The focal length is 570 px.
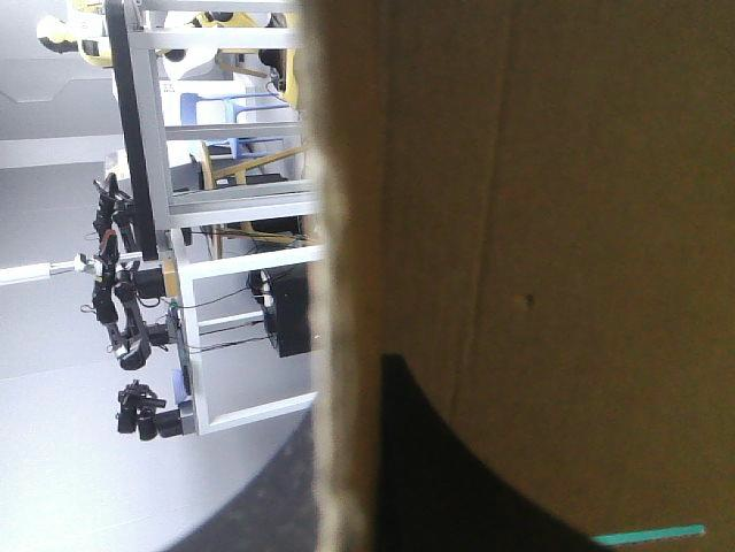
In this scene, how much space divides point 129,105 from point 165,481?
1794 millimetres

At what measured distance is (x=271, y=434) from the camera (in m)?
2.859

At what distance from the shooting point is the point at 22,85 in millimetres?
4425

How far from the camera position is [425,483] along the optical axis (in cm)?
7.2

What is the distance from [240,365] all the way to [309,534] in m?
3.001

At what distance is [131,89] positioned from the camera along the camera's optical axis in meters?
1.561

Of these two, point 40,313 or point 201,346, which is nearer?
point 201,346

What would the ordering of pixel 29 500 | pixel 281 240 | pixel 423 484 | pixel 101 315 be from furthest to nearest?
1. pixel 281 240
2. pixel 29 500
3. pixel 101 315
4. pixel 423 484

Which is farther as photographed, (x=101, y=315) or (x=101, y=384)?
(x=101, y=384)

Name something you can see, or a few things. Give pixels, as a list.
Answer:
- board [551,208]

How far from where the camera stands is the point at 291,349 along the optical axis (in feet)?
7.162

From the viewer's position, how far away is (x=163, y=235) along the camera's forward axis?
1.853 metres

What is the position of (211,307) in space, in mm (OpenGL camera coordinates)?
(-677, -269, -2554)

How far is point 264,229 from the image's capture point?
3510mm

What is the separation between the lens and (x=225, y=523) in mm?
64

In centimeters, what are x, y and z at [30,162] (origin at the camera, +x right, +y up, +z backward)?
(-267.5, 68.5, -462.2)

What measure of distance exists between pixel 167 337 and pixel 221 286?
1.246 ft

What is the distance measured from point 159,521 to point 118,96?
1.833 meters
